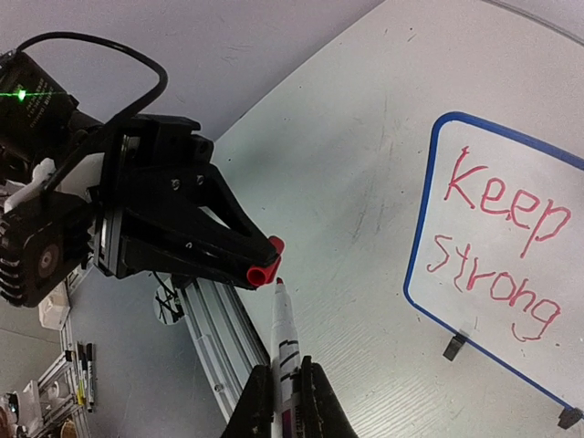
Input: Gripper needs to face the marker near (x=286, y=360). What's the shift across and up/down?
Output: 0.2 cm to the left / 0.5 cm up.
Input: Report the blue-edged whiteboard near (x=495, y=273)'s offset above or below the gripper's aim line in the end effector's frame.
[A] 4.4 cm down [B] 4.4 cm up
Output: A
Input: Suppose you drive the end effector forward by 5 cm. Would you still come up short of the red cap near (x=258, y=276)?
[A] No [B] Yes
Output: B
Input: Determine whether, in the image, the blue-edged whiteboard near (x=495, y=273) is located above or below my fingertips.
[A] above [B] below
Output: A
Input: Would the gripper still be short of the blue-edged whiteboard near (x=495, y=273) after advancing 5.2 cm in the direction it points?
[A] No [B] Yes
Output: B
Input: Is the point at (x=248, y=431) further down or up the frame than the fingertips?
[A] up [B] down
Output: B
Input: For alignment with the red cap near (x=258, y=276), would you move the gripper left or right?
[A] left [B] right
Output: A
